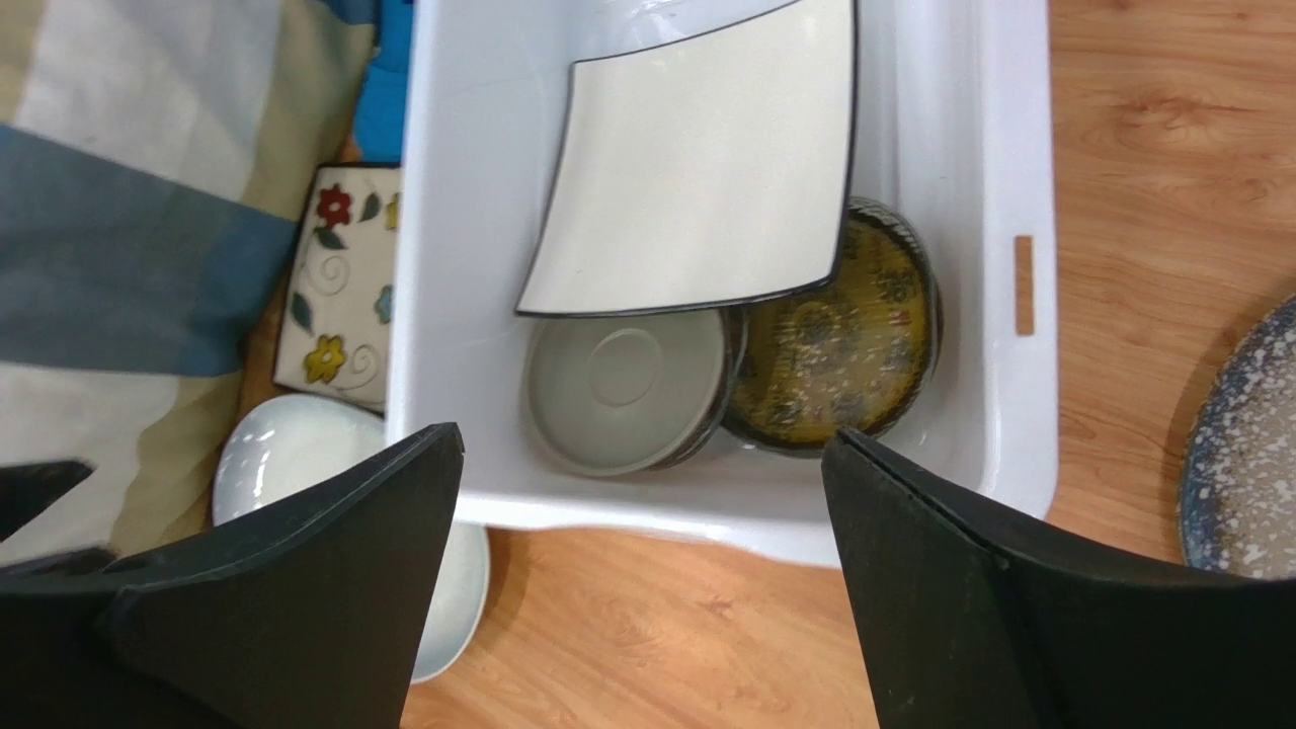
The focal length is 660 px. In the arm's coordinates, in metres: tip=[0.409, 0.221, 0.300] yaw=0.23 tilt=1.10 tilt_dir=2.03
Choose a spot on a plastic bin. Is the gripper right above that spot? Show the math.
Plastic bin: at (996, 457)
Spot straight below the gripper: (829, 459)
Offset right in the image ≈ 0.082 m
Offset up in the image ≈ -0.003 m
Image right, in the arm's axes = (cos(yaw), sin(yaw)) = (cos(0.23), sin(0.23)) = (0.974, 0.228)
Image up, in the arm's axes = (-sin(yaw), cos(yaw)) = (-0.228, 0.974)
Move = offset right × image right + offset up × image up = 0.082 × (0.974, 0.228) + (-0.003) × (-0.228, 0.974) = (0.081, 0.016) m
Target = tip + move = (0.409, 0.221) + (0.081, 0.016) = (0.490, 0.237) m
Distance to move = √(0.081² + 0.016²) = 0.083 m
Lined up (within 0.02 m)? 0.083 ≥ 0.02, so no
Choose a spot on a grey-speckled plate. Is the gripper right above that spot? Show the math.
Grey-speckled plate: at (1239, 459)
Spot straight below the gripper: (829, 459)
Offset right in the image ≈ 0.195 m
Offset up in the image ≈ -0.002 m
Image right, in the arm's axes = (cos(yaw), sin(yaw)) = (cos(0.23), sin(0.23)) = (0.974, 0.228)
Image up, in the arm's axes = (-sin(yaw), cos(yaw)) = (-0.228, 0.974)
Move = offset right × image right + offset up × image up = 0.195 × (0.974, 0.228) + (-0.002) × (-0.228, 0.974) = (0.190, 0.043) m
Target = tip + move = (0.409, 0.221) + (0.190, 0.043) = (0.599, 0.264) m
Distance to move = √(0.190² + 0.043²) = 0.195 m
Lined up (within 0.02 m)? 0.195 ≥ 0.02, so no
